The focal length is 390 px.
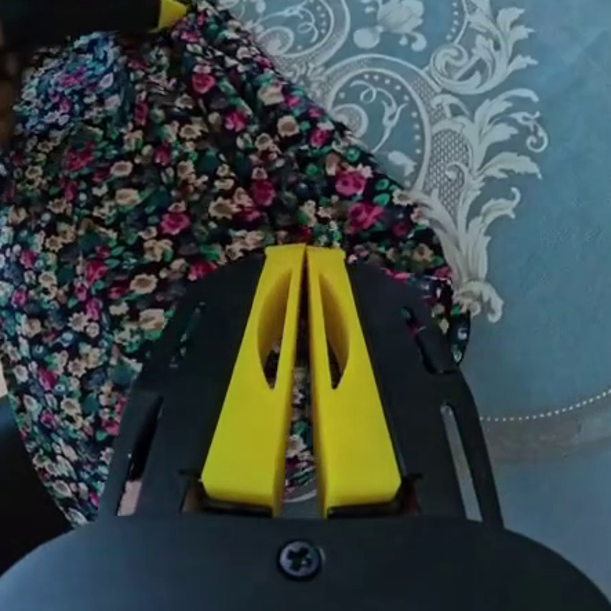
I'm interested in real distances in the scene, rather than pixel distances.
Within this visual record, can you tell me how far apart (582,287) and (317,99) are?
20.2 centimetres

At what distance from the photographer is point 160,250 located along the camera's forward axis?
0.216 metres

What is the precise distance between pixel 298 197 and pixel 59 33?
172 mm

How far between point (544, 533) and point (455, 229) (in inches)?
7.62

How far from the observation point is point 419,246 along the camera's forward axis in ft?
0.654

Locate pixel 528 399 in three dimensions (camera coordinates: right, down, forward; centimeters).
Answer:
(12.7, 5.5, 20.1)

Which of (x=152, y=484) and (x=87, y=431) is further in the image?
(x=87, y=431)

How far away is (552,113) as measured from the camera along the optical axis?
0.673 ft

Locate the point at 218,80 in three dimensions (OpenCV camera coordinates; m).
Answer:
(-0.053, -0.135, 0.208)

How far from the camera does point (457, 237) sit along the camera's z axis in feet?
0.699

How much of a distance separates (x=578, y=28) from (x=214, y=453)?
34.7 cm

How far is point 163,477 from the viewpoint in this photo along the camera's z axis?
0.206 ft

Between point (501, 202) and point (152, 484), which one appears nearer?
point (152, 484)

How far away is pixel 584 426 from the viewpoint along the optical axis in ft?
0.631

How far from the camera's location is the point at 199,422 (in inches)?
2.83

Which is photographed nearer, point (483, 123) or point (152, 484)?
point (152, 484)

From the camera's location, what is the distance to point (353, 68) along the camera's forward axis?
228 mm

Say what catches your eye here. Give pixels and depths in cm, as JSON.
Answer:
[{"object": "patterned pants", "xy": [185, 170], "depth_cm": 21.4}]
